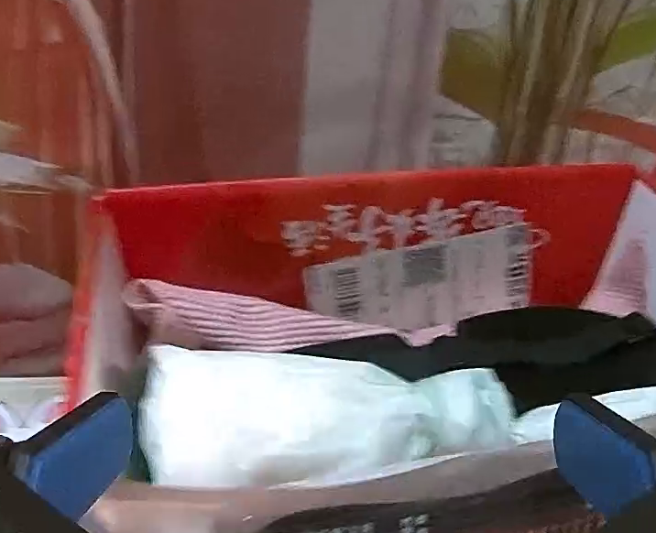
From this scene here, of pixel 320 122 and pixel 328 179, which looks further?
pixel 320 122

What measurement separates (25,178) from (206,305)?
0.534 feet

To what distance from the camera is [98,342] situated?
248 millimetres

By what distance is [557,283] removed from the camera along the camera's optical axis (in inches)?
15.35

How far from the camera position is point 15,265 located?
42.1 centimetres

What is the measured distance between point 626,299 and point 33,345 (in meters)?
0.390

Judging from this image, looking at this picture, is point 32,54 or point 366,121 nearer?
point 32,54

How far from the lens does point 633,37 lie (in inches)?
16.55

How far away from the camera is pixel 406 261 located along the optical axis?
1.182 feet

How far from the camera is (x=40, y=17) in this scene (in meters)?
0.338

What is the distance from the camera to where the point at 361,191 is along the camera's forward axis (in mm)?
335

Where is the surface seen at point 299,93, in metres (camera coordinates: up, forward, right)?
(0.104, 0.403, -0.018)

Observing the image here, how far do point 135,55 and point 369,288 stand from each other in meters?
0.185

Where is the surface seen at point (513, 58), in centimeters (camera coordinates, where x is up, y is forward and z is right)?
(13.6, 42.4, 12.2)

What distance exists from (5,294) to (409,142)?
11.51 inches

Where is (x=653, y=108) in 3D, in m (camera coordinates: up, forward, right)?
(0.114, 0.454, 0.240)

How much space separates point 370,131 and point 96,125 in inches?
6.74

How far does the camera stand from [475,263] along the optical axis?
37.0cm

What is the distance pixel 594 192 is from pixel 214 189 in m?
0.207

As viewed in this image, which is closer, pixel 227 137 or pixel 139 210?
pixel 139 210

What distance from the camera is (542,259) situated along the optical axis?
379 mm
